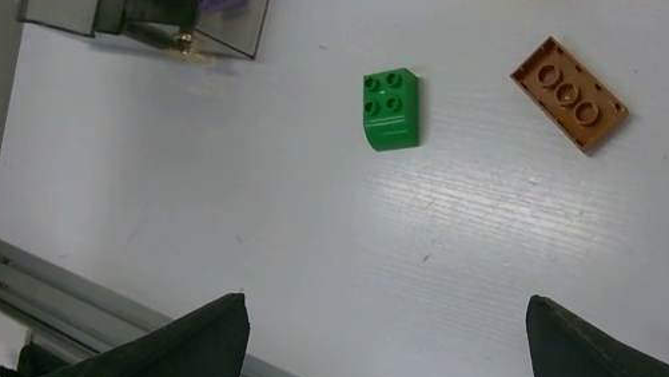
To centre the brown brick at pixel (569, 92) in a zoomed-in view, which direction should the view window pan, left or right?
right
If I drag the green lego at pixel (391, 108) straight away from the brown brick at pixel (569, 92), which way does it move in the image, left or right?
left
